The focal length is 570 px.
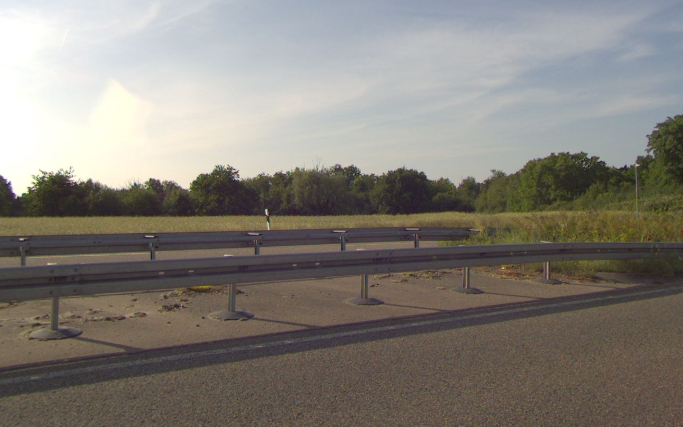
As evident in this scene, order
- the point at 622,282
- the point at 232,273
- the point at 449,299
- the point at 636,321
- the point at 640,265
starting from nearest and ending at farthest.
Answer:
the point at 232,273
the point at 636,321
the point at 449,299
the point at 622,282
the point at 640,265

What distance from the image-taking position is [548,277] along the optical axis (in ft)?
32.8

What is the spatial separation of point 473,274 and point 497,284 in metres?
0.79

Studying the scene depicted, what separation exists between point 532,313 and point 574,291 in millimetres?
1893

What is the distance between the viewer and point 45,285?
514 cm

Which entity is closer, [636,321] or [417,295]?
[636,321]

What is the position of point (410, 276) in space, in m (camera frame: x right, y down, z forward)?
(1.14, 1.01, 9.81)

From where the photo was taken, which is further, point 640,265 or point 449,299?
point 640,265

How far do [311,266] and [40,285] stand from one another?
3.08m

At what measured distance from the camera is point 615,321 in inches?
269

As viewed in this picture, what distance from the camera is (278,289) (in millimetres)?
8177

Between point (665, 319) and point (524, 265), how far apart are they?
4.02m

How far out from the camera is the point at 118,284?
5.57m

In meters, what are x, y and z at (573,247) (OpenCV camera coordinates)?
(3.95, 0.55, 10.25)

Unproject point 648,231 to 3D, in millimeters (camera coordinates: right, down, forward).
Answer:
(6781, 367, 13458)

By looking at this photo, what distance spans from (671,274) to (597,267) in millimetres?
1358

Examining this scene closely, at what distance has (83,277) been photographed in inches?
212

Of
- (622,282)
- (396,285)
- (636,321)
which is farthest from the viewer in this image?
(622,282)

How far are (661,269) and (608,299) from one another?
333cm

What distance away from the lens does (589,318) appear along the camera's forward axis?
7020 mm

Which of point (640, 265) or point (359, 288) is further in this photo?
point (640, 265)

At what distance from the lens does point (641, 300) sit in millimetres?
8235

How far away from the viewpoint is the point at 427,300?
769 centimetres
